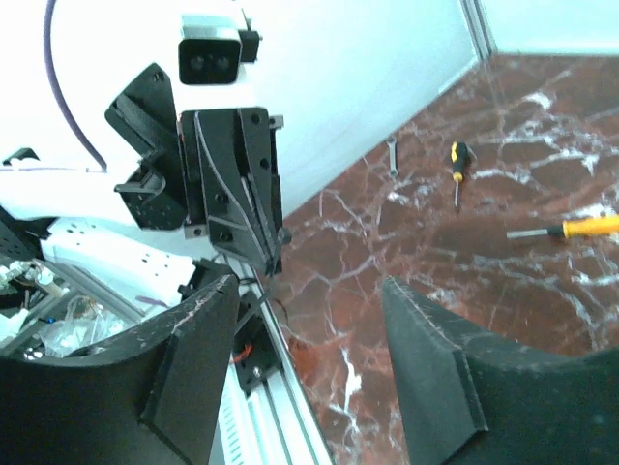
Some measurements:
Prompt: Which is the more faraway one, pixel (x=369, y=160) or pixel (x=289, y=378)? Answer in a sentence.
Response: It would be pixel (x=369, y=160).

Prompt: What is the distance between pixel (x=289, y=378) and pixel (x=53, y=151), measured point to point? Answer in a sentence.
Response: It's about 58.3 centimetres.

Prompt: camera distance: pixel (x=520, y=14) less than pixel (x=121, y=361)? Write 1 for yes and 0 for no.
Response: 0

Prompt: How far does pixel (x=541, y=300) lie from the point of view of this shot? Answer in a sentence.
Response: It's about 40.0 centimetres away.

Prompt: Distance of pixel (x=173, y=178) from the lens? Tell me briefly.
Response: Roughly 36.9 centimetres from the viewpoint.

